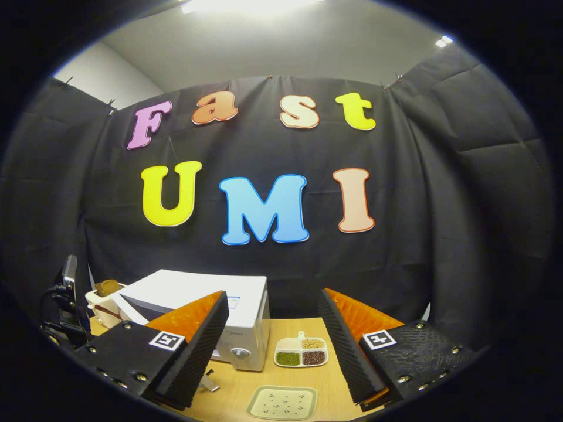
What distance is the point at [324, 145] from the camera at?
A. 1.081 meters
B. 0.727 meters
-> B
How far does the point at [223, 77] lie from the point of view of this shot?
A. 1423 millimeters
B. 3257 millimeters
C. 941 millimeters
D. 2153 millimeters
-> A
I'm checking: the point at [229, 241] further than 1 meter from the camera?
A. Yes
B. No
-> B
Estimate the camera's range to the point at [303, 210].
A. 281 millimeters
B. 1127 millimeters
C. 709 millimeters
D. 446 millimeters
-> C
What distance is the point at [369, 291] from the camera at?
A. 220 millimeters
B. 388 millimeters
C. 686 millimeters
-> C
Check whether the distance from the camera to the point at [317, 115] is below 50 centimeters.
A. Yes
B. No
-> B
